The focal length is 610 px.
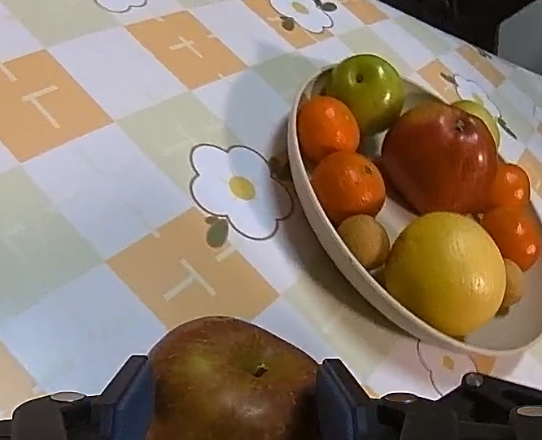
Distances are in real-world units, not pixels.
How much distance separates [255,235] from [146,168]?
58 mm

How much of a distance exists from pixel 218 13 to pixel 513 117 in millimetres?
303

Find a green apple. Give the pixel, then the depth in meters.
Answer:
(367, 89), 0.325 meters

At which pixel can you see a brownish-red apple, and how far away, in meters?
[237,427], 0.145 meters

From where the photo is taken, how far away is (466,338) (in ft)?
0.990

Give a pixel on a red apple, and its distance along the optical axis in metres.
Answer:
(440, 159), 0.311 metres

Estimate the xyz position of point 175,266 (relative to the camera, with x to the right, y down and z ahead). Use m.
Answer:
(-0.039, 0.019, 0.248)

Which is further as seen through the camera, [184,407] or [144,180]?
[144,180]

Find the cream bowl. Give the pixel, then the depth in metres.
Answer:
(326, 207), 0.290 metres

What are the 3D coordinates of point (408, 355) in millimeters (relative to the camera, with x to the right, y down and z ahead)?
(67, 66, 286)

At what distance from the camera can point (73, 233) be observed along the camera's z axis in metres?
0.230

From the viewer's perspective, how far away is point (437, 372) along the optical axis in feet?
0.956

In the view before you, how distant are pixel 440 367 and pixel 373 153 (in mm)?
132

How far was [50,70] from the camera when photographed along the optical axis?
27.3cm

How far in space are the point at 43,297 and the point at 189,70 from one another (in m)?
0.165

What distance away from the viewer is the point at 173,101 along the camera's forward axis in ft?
0.996

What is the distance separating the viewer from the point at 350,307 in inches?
11.25

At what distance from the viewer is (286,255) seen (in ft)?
0.929

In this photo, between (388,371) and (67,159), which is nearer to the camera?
(67,159)

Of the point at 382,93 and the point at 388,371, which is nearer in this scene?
the point at 388,371

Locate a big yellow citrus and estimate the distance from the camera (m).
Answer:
[446,272], 0.261 m

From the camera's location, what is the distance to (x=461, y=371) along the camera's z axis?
0.300 meters
